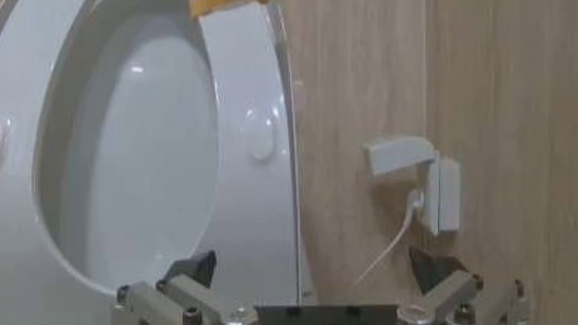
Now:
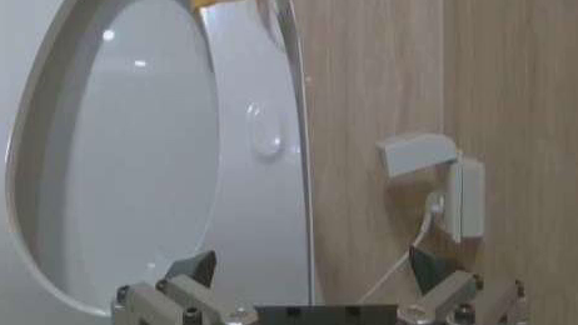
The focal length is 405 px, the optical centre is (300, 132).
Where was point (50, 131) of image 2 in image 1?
[70, 133]
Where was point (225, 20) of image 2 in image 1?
[222, 31]
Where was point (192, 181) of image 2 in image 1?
[194, 178]
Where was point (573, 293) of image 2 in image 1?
[528, 275]
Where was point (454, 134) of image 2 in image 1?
[434, 136]
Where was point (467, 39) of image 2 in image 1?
[446, 49]
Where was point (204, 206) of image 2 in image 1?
[205, 200]
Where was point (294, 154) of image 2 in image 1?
[284, 157]
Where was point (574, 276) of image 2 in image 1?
[529, 261]
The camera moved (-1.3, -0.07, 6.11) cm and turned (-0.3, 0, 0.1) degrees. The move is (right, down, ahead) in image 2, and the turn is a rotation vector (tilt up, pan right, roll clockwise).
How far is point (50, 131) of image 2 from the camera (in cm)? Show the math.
In image 1: (70, 133)
Lens distortion: small
Corrected for the turn = (70, 133) rotated by (0.3, 0, -0.1) degrees = (70, 131)
Disparity in x = 70 - 50 = 20 px
Pixels from centre = 70 - 300 = -230 px
Depth = (focal length * move right - pixels from centre * move ahead) / disparity = (405 * (-1.3) - (-230) * 6.11) / 20 = (-526.5 - (-1405.3)) / 20 = 878.8 / 20 = 43.9 cm
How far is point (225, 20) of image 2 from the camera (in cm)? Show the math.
In image 1: (222, 31)
Lens distortion: small, but non-square pixels can throw off triangulation
Depth by eye ≈ 42.5 cm
